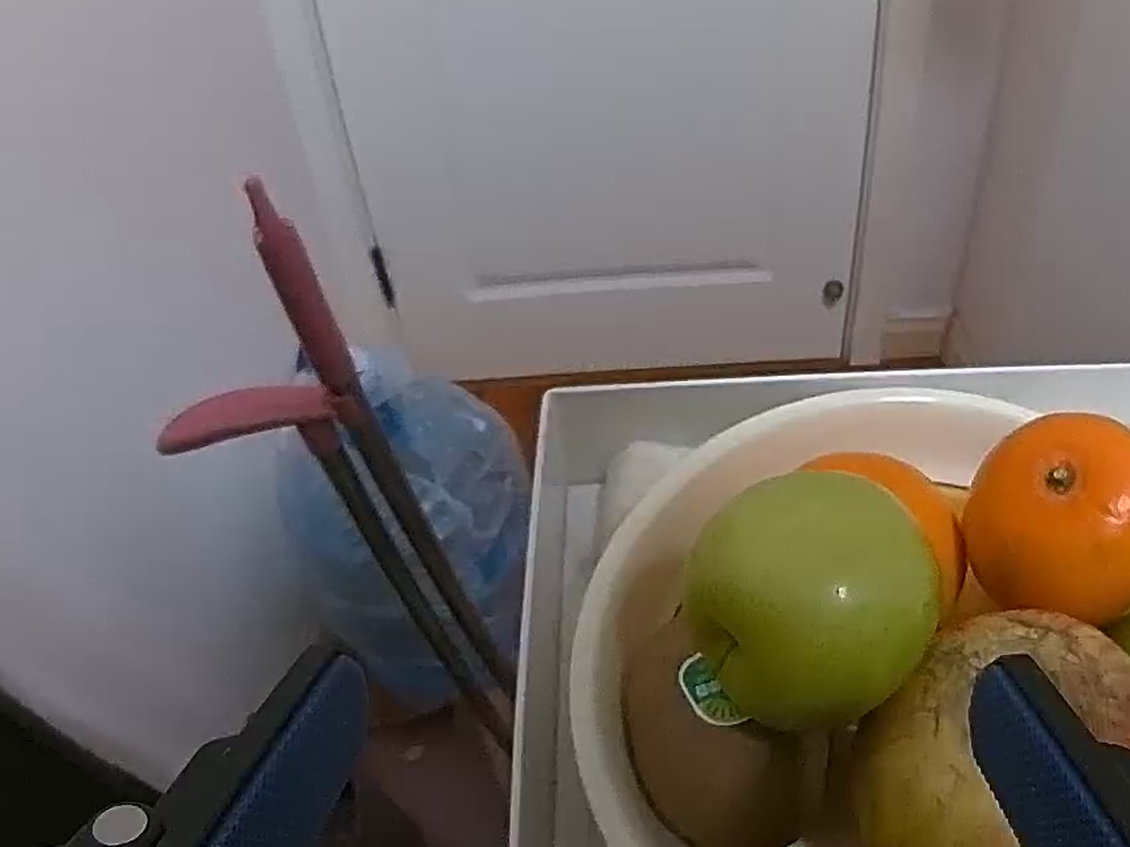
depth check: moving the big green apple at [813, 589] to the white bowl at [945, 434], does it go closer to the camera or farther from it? farther
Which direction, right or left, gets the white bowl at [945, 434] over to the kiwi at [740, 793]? left
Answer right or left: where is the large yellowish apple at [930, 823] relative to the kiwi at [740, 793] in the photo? right
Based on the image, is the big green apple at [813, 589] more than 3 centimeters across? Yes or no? yes
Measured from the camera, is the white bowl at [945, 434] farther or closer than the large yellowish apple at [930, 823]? farther
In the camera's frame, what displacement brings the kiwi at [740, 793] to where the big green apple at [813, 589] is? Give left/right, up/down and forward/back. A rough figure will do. 1 centimeter to the right, 5 centimeters up, 2 centimeters back
